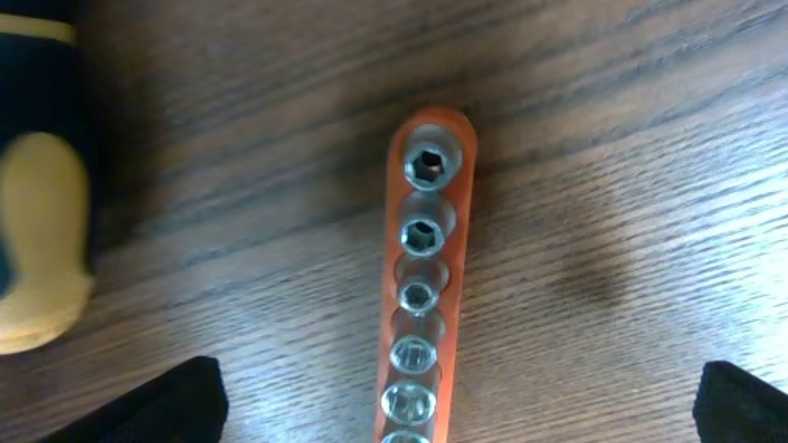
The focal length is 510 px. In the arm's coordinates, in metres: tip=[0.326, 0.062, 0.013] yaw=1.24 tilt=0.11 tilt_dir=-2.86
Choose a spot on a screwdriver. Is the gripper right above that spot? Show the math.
Screwdriver: pixel (31, 143)
Where the gripper would land: (463, 338)
Gap right in the image ≈ -0.078 m
Gap up in the image ≈ 0.044 m
Image right, in the arm's axes = (cos(yaw), sin(yaw)) = (cos(1.24), sin(1.24)) = (0.325, 0.946)
Image up, in the arm's axes = (-sin(yaw), cos(yaw)) = (-0.946, 0.325)
Move = gap right * image right + gap up * image up = -0.078 * (0.325, 0.946) + 0.044 * (-0.946, 0.325) = (-0.067, -0.059) m
Goal = tip + move = (0.326, 0.062) + (-0.067, -0.059) = (0.259, 0.003) m
Distance to move = sqrt((-0.067)^2 + (-0.059)^2) = 0.089 m
Lined up (within 0.02 m)? 0.089 >= 0.02, so no
